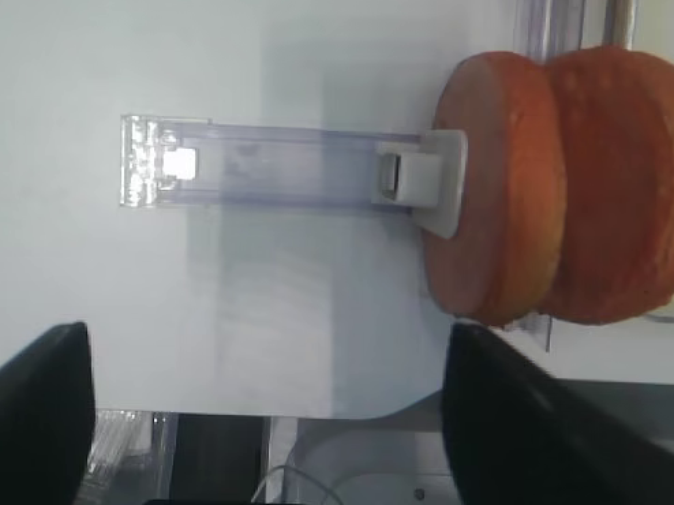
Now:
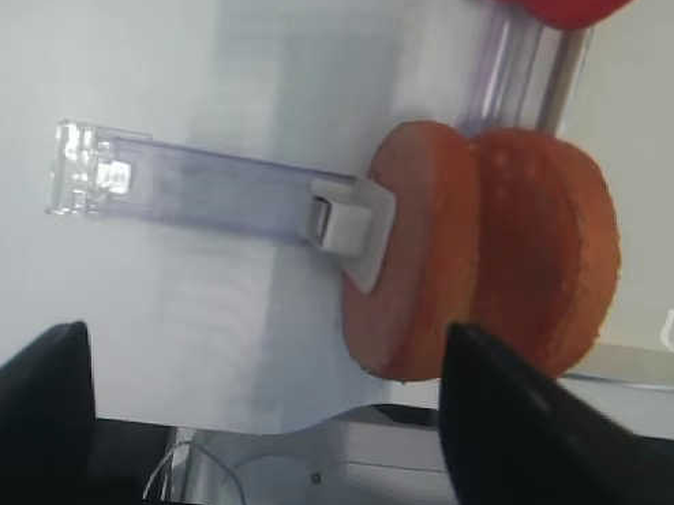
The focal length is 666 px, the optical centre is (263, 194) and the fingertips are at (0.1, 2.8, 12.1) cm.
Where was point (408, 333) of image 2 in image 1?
[499, 259]
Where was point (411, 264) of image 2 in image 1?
[493, 188]
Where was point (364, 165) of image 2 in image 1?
[428, 120]
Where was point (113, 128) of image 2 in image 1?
[174, 116]
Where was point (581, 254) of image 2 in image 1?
out of view
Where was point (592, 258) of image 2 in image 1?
out of view
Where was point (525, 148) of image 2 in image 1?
[595, 62]
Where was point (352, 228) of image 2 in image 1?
[425, 176]
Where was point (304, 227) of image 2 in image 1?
[375, 190]
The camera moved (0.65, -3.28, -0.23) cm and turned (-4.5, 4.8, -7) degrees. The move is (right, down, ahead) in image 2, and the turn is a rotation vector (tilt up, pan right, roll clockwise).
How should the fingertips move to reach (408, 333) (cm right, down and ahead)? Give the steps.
In image 1: (499, 259)
Lens distortion: small
Corrected for the turn = (499, 259) rotated by (4.5, -4.8, 7) degrees = (431, 230)
Shift in y = 230 − 333 = -103 px
Pixels from centre = 230 − 194 = 36 px
Depth = (focal length × move down − pixels from centre × move ahead) ÷ shift = (666 × (-3.28) − 36 × (-0.23)) ÷ (-103) = (-2184.48 − (-8.28)) ÷ (-103) = -2176.2 ÷ (-103) = 21.1 cm
Right of the camera = (x − centre x) × depth ÷ focal length = (408 − 263) × 21.1 ÷ 666 = 4.6 cm
Down from the camera = (y − centre y) × depth ÷ focal length = (333 − 194) × 21.1 ÷ 666 = 4.4 cm
Offset = (right, down, depth) − fingertips = (4.6, 4.4, 21.1) − (0.1, 2.8, 12.1) = (4.5, 1.6, 9.0) cm
Is that point where the fingertips would close? no
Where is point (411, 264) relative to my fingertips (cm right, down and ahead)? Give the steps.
In image 1: (493, 188)
Lens distortion: small
Corrected for the turn = (493, 188) rotated by (4.5, -4.8, 7) degrees = (435, 161)
Shift in y = 161 − 264 = -103 px
Pixels from centre = 161 − 194 = -33 px
Depth = (focal length × move down − pixels from centre × move ahead) ÷ shift = (666 × (-3.28) − (-33) × (-0.23)) ÷ (-103) = (-2184.48 − 7.59) ÷ (-103) = -2192.07 ÷ (-103) = 21.3 cm
Right of the camera = (x − centre x) × depth ÷ focal length = (411 − 263) × 21.3 ÷ 666 = 4.7 cm
Down from the camera = (y − centre y) × depth ÷ focal length = (264 − 194) × 21.3 ÷ 666 = 2.2 cm
Offset = (right, down, depth) − fingertips = (4.7, 2.2, 21.3) − (0.1, 2.8, 12.1) = (4.6, -0.6, 9.2) cm
Is that point where the fingertips would close? no
